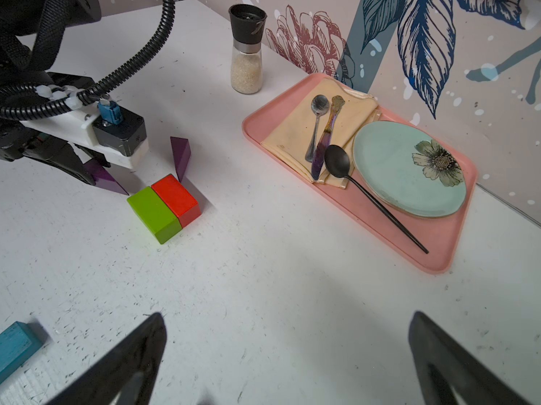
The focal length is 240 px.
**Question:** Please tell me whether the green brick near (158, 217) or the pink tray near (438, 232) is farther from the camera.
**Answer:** the pink tray

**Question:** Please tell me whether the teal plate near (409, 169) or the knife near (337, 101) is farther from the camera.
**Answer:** the knife

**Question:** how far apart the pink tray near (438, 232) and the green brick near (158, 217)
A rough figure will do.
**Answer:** 0.39 meters

